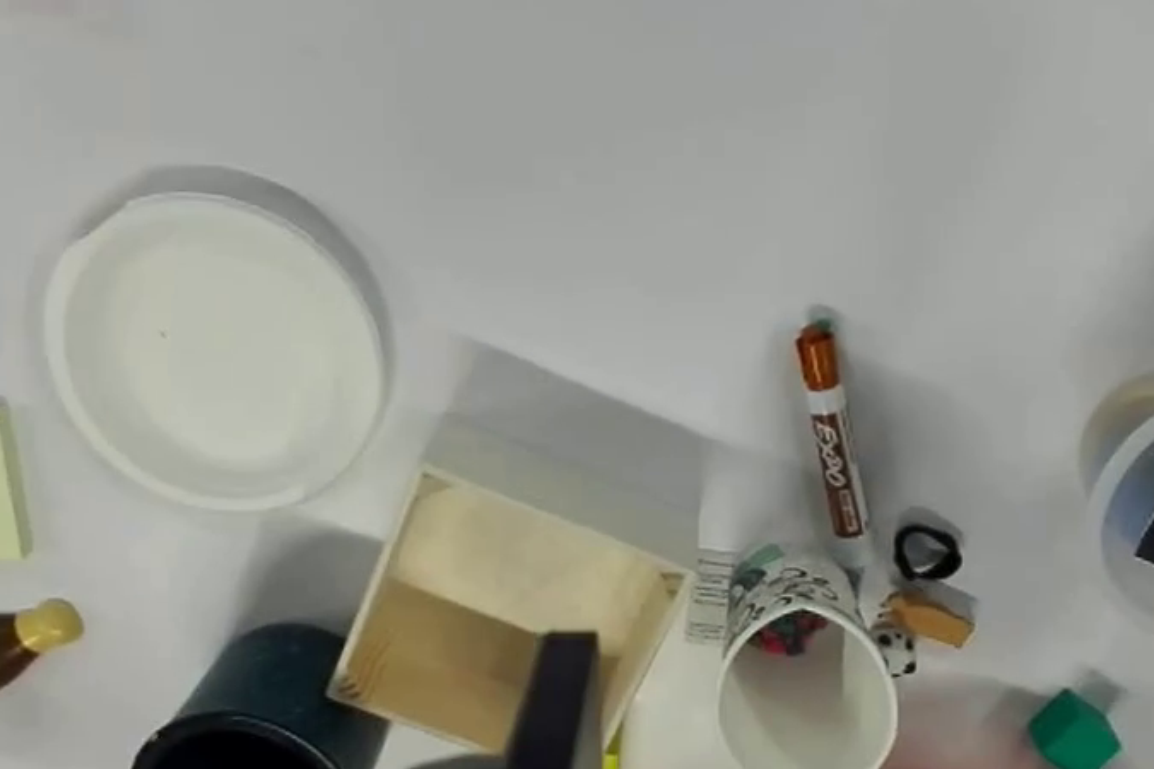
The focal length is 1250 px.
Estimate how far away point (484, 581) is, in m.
0.636
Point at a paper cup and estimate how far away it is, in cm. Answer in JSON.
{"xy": [807, 698], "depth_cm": 60.9}
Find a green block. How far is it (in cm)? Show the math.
Pixel: (1074, 735)
Endpoints: (1046, 706), (1102, 766)
Apparent size = √((1102 − 1046)² + (766 − 706)²) = 82 px
Physical size ≈ 4.1 cm
Distance = focal length × physical size / apparent size = 1250 × 4.1 / 82 = 62.5 cm
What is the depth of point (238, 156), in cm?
55.0
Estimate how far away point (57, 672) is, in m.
0.667
